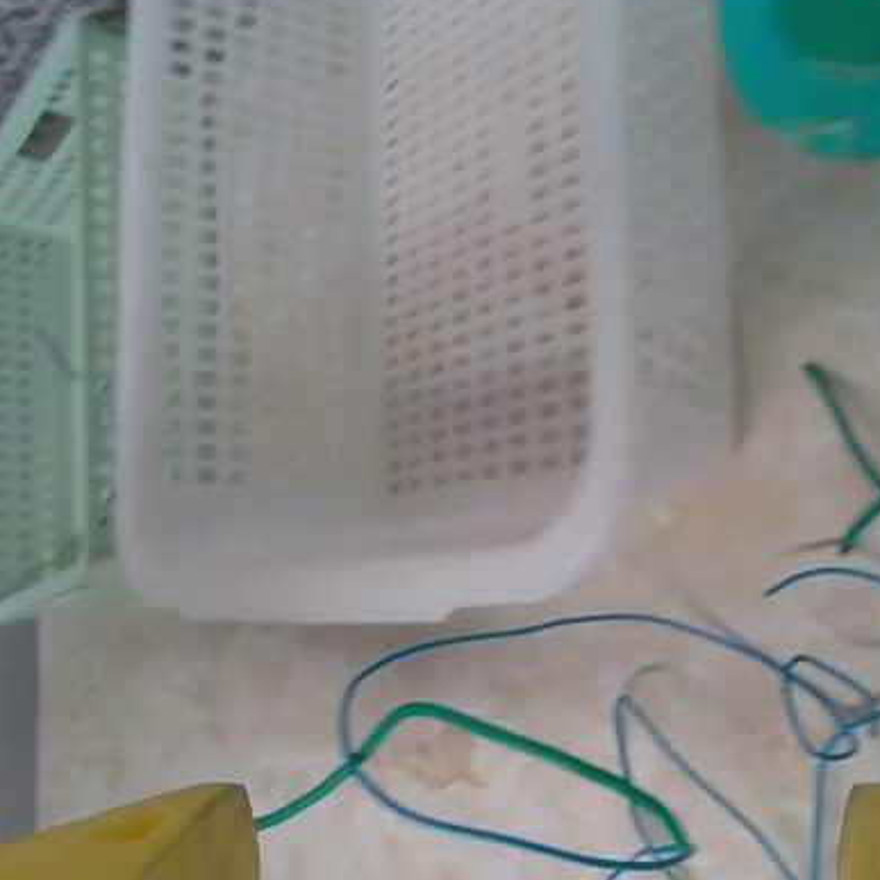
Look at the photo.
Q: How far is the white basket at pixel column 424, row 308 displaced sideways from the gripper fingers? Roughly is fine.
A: 0.05m left
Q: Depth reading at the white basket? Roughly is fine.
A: Roughly 0.39m
